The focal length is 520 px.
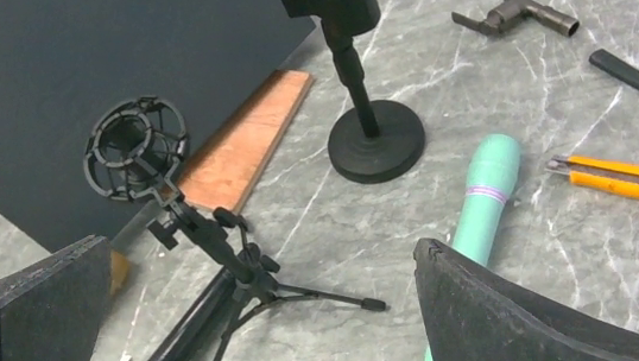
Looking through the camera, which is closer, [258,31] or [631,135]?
[631,135]

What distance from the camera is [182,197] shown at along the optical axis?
386mm

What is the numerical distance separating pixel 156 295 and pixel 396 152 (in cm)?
31.4

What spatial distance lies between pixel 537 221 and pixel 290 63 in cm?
38.7

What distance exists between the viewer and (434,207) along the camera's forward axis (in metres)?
0.54

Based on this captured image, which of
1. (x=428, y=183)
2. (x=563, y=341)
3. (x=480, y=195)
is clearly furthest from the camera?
(x=428, y=183)

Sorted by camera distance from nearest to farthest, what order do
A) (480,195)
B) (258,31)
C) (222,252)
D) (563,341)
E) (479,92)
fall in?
(563,341) → (222,252) → (480,195) → (479,92) → (258,31)

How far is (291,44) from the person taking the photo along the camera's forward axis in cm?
68.3

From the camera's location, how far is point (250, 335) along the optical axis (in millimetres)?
516

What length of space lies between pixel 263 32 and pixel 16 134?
1.043 ft

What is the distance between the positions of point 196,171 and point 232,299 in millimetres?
191

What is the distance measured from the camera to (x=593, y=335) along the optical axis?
0.263ft

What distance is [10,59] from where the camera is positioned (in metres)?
0.51

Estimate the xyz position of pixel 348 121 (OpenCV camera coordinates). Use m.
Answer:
(0.032, -0.069, 0.611)

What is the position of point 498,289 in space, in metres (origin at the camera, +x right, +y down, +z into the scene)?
(0.035, 0.021, 0.104)

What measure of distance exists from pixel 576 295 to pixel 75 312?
1.425ft

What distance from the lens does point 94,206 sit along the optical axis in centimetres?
58.3

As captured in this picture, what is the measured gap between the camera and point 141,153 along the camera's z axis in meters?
0.39

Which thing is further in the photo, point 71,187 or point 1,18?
point 71,187

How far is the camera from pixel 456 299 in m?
0.11

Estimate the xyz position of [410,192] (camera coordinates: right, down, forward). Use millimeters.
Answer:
(94, 13, 552)

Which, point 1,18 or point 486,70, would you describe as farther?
point 486,70
